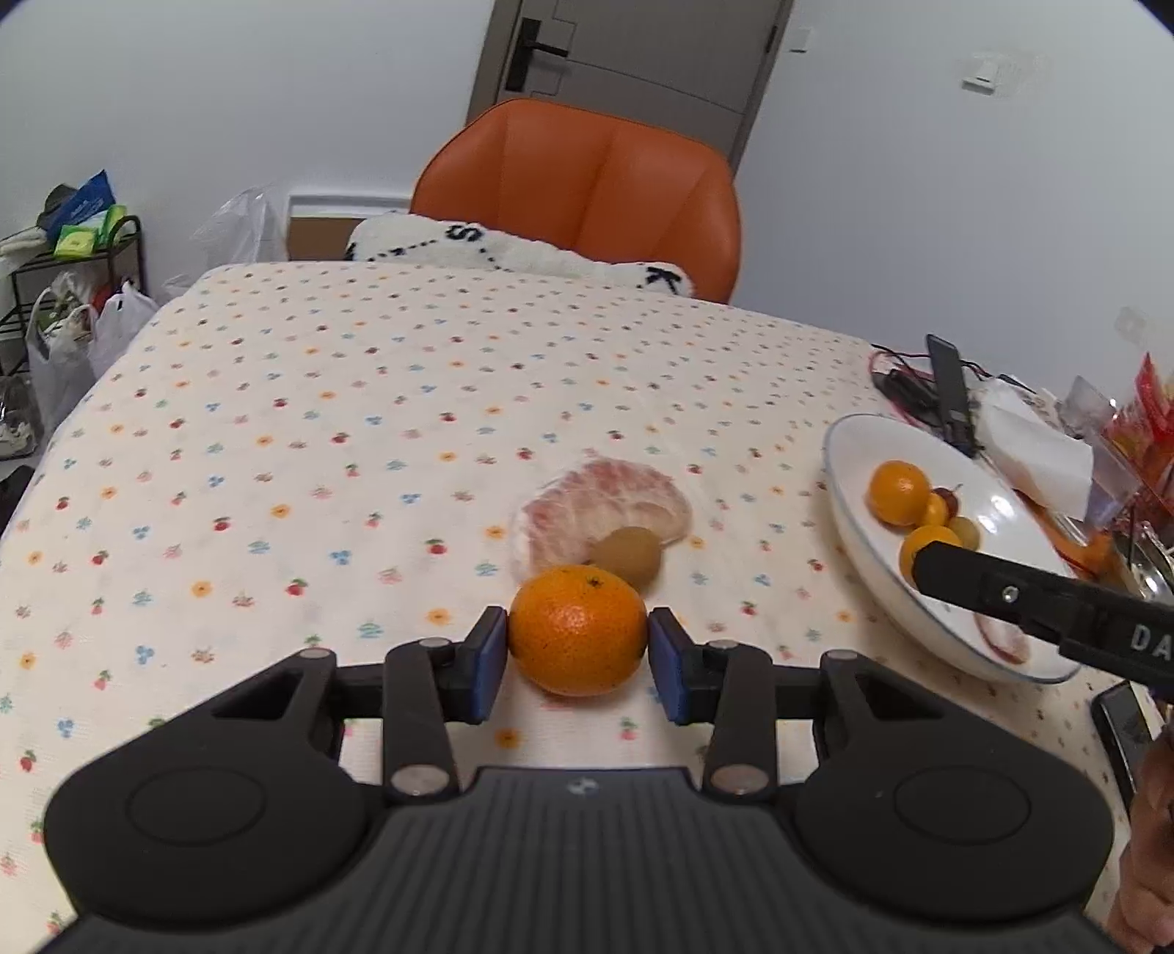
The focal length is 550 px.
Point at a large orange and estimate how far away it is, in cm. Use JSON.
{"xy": [578, 636], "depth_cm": 14.1}
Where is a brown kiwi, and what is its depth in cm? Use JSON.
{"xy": [627, 554], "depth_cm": 19.9}
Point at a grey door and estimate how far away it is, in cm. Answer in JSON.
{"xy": [630, 50], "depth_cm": 120.1}
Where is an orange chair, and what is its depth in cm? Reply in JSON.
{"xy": [587, 191], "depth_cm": 72.8}
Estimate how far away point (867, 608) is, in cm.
23.4
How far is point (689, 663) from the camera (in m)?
0.112
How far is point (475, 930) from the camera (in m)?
0.037
